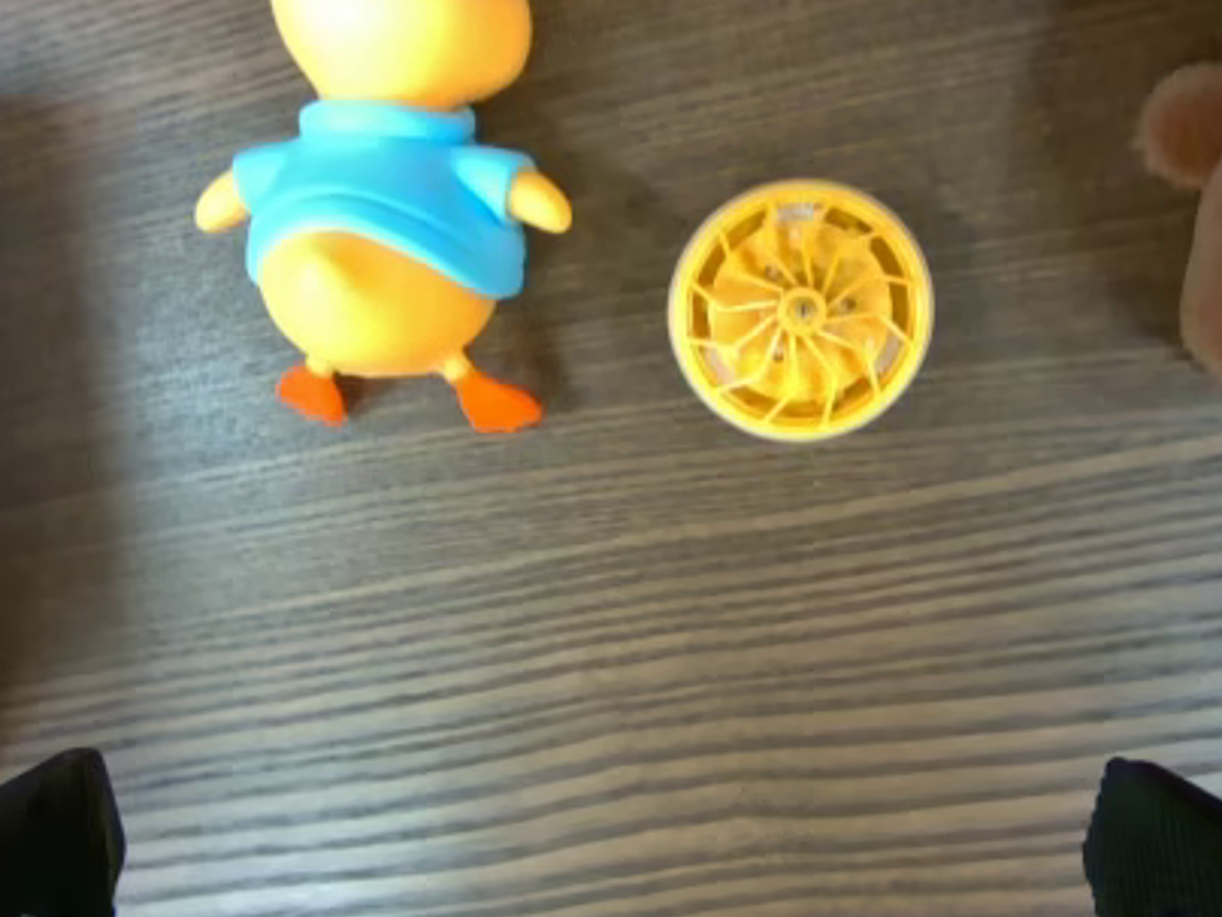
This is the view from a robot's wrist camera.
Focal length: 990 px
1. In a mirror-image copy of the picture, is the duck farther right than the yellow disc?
Yes.
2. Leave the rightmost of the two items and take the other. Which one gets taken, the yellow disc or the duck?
The duck.
